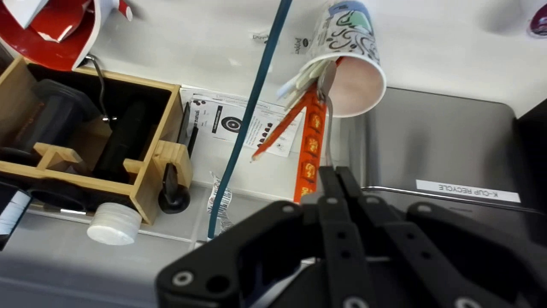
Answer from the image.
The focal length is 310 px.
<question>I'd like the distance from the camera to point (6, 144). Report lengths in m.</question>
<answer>0.479 metres</answer>
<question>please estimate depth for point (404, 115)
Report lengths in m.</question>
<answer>0.423 metres</answer>
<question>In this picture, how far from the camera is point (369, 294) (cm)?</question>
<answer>7.2 centimetres</answer>
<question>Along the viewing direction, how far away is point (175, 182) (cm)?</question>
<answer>47.2 centimetres</answer>
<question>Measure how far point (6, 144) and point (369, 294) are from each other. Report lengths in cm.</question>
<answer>59.7 centimetres</answer>
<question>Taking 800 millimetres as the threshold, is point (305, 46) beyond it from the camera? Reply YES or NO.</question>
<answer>NO</answer>
